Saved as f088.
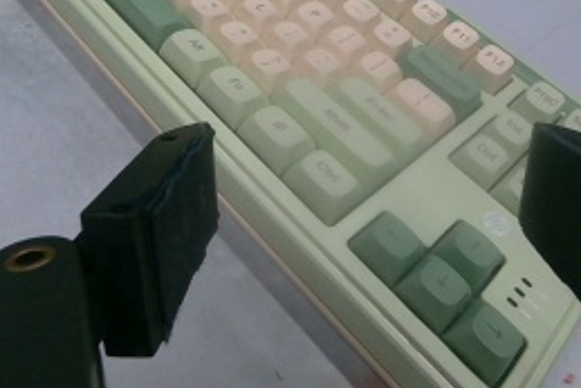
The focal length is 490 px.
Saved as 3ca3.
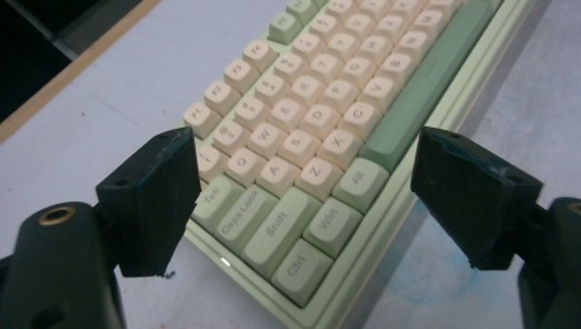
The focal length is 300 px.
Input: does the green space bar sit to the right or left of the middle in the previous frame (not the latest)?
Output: left
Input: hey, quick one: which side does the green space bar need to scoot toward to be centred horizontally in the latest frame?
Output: left
